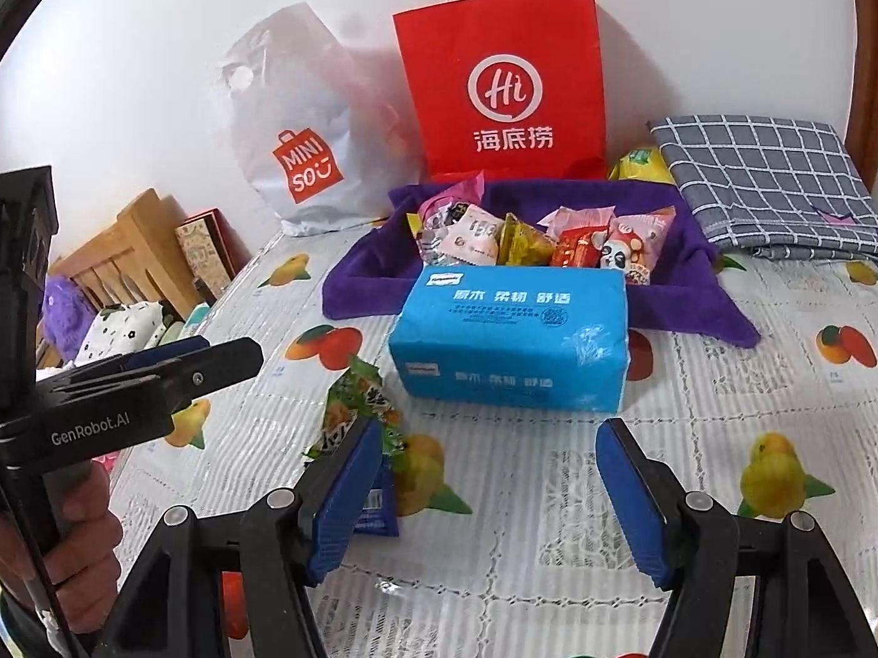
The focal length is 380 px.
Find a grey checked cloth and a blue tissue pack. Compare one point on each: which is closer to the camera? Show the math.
Grey checked cloth: pixel (769, 188), depth ≈ 36.8 cm
Blue tissue pack: pixel (482, 334), depth ≈ 23.7 cm
Comparison: 23.7 < 36.8
Closer: blue tissue pack
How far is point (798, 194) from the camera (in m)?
0.359
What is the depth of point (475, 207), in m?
0.380
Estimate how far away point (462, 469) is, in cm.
23.3
